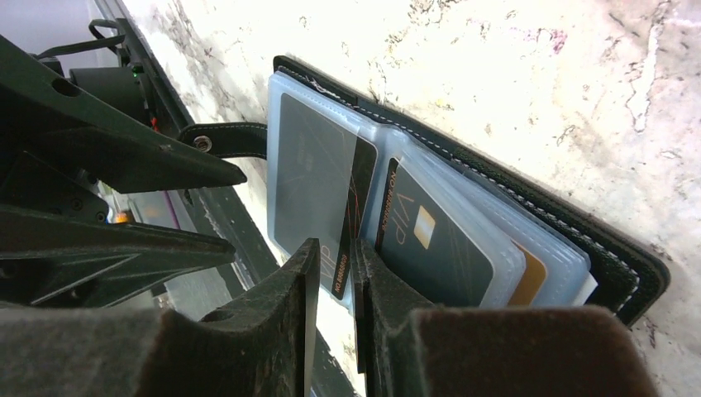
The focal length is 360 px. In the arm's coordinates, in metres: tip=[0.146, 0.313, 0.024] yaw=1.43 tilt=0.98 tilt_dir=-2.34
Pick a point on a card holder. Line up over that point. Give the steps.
Card holder: pixel (629, 272)
Where the gripper would land: (342, 242)
Error right in the image ≈ 0.094 m
Error up in the image ≈ 0.029 m, after correcting for the viewing angle (in raw pixels, the point is below the landing spot)
Image right, in the arm's axes = (cos(yaw), sin(yaw)) = (cos(1.43), sin(1.43)) = (0.140, 0.990)
Image up, in the arm's axes = (-sin(yaw), cos(yaw)) = (-0.990, 0.140)
Move = error right × image right + error up × image up = 0.094 × (0.140, 0.990) + 0.029 × (-0.990, 0.140) = (-0.016, 0.097) m
New position = tip + move = (0.146, 0.313) + (-0.016, 0.097) = (0.130, 0.410) m
Distance to move = √((-0.016)² + 0.097²) = 0.098 m
Lined up already (within 0.02 m)? 0.098 ≥ 0.02, so no
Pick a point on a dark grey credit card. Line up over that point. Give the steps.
Dark grey credit card: pixel (431, 255)
Where the gripper would land: (342, 242)
Error right in the image ≈ 0.048 m
Error up in the image ≈ 0.016 m, after correcting for the viewing angle (in raw pixels, the point is below the landing spot)
Image right, in the arm's axes = (cos(yaw), sin(yaw)) = (cos(1.43), sin(1.43)) = (0.140, 0.990)
Image up, in the arm's axes = (-sin(yaw), cos(yaw)) = (-0.990, 0.140)
Move = error right × image right + error up × image up = 0.048 × (0.140, 0.990) + 0.016 × (-0.990, 0.140) = (-0.009, 0.050) m
New position = tip + move = (0.146, 0.313) + (-0.009, 0.050) = (0.137, 0.363) m
Distance to move = √((-0.009)² + 0.050²) = 0.051 m
Lined up already (within 0.02 m)? 0.051 ≥ 0.02, so no
